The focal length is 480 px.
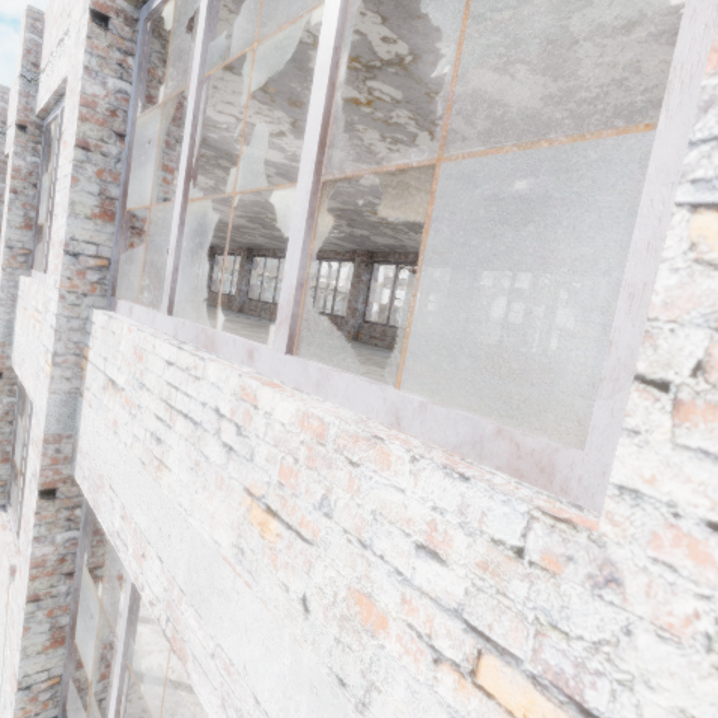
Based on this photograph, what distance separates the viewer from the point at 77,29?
3717mm

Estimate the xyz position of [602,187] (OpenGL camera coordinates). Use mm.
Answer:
(3255, 2276, -6352)

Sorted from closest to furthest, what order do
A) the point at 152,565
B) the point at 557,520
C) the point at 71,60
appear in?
the point at 557,520
the point at 152,565
the point at 71,60

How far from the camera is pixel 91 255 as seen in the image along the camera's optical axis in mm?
3702

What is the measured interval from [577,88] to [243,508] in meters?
4.33

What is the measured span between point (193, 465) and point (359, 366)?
283 inches

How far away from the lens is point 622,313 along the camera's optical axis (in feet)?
3.00

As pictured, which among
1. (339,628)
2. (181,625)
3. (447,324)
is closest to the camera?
(339,628)

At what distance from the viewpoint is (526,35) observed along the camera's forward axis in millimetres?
3524

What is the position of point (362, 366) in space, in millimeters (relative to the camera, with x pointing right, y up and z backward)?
(71, -159, -9337)

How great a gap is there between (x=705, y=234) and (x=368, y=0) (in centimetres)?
367

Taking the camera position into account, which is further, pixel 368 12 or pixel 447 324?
pixel 447 324

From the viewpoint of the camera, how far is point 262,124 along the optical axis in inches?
251

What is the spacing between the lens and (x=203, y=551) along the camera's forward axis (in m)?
1.96

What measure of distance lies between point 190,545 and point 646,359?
6.31ft

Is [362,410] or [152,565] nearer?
[362,410]

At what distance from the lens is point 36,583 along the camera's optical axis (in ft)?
12.7

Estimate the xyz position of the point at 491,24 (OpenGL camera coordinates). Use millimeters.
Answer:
(960, 2404, -3482)

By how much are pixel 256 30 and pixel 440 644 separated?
187 inches

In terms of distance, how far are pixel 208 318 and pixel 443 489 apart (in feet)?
51.1

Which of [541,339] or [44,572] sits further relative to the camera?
[541,339]

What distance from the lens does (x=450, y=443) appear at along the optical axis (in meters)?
1.20

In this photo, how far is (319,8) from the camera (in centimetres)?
368
